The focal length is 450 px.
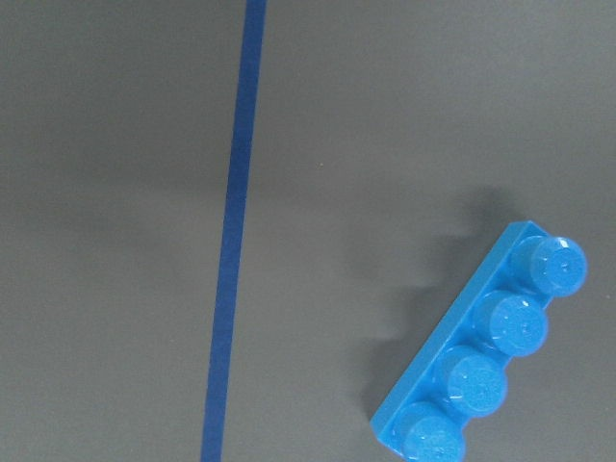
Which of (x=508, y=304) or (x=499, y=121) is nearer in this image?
(x=508, y=304)

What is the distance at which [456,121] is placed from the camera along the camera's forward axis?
23.7 centimetres

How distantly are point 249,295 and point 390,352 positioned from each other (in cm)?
7.9

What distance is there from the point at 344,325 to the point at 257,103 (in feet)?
0.402

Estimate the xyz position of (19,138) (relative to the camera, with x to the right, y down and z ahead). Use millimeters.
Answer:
(-142, -47, 219)

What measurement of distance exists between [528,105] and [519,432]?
17.5 cm

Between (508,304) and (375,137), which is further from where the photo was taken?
(375,137)

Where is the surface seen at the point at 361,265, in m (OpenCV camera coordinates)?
(0.027, 0.016, 0.232)

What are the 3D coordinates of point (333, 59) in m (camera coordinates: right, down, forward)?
(0.013, -0.090, 0.232)

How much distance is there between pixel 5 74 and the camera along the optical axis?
8.60 inches

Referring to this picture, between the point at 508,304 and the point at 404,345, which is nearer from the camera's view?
the point at 508,304

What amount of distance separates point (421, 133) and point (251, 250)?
10.8 cm

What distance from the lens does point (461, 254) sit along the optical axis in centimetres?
23.6

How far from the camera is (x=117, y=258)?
0.728ft

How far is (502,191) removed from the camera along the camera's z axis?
238mm

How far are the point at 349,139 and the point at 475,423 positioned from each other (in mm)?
164

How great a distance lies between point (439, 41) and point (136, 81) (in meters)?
0.158

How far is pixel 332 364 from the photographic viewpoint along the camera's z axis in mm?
230

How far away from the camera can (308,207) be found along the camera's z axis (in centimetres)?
23.0

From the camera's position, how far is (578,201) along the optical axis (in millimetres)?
242

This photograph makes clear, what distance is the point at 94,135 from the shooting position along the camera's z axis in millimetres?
221
